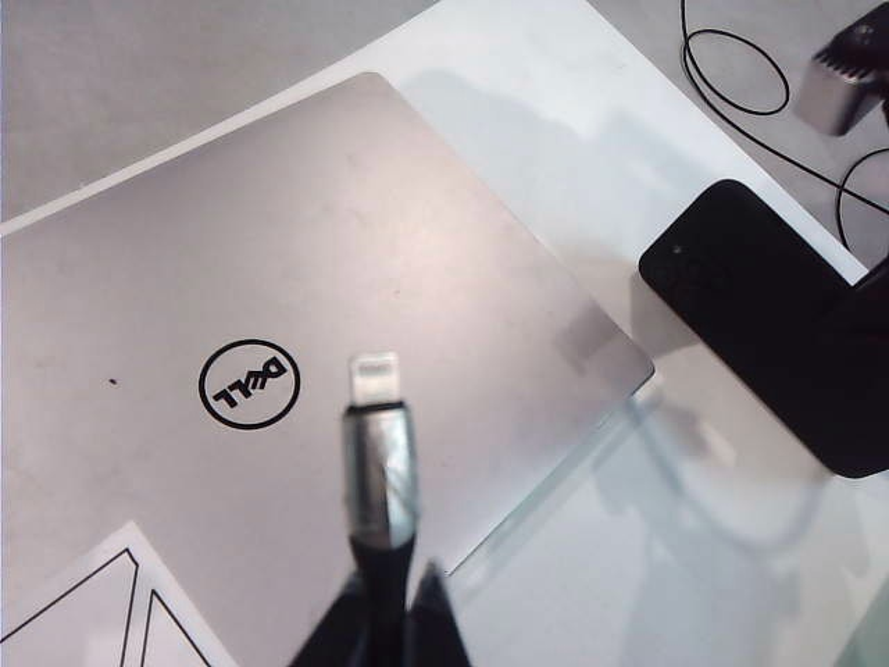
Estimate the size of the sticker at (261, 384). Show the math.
Actual size ≈ 4.0 cm
Edges: (199, 384), (299, 384)
Size in the image = 299 - 199 = 100 px
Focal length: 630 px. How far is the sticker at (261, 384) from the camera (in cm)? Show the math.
Depth = focal length * actual size / size in the image = 630 * 4.0 / 100 = 25.2 cm
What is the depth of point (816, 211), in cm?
140.8
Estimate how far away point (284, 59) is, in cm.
126.1
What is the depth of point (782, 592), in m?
0.308
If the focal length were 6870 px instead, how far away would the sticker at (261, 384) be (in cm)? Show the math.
Depth = focal length * actual size / size in the image = 6870 * 4.0 / 100 = 274.8 cm
